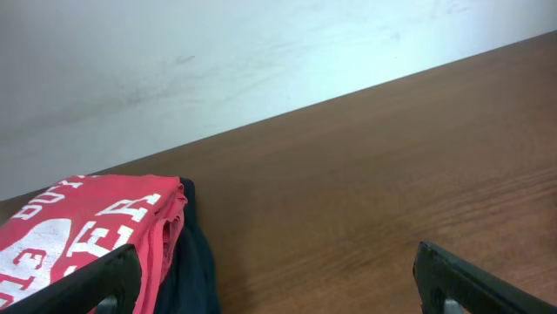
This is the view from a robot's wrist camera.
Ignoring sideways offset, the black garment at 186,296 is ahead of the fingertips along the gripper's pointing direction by ten centimetres.
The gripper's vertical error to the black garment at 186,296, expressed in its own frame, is fifteen centimetres down.
